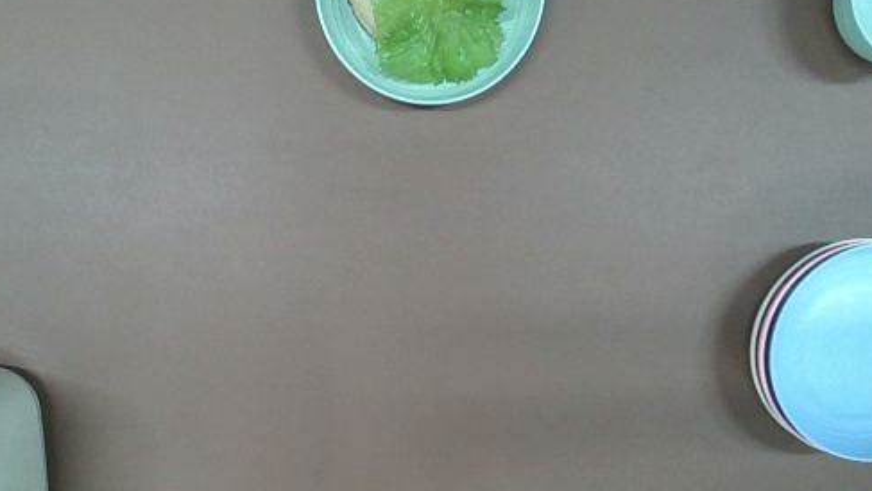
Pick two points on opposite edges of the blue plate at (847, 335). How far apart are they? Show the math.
Real size ~ 18.8 cm
Edge pixels: (846, 249), (846, 457)
Size in pixels = 457 - 249 = 208 px
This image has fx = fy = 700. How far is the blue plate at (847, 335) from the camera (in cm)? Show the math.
Depth = focal length * real size / size in pixels = 700 * 18.8 / 208 = 63.3 cm
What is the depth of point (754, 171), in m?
0.631
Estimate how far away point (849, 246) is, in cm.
60.6
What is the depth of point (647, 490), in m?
0.659
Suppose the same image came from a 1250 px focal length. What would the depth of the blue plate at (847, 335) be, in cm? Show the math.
Depth = focal length * real size / size in pixels = 1250 * 18.8 / 208 = 113.0 cm
